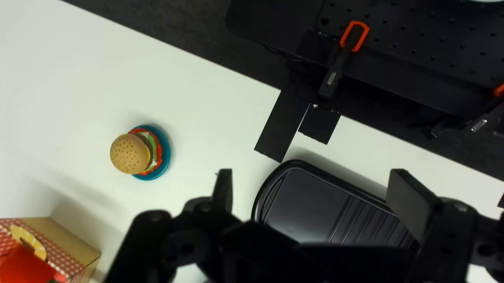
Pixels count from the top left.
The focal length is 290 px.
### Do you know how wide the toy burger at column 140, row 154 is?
About 0.097 metres.

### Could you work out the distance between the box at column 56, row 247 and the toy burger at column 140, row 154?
Approximately 0.235 metres.

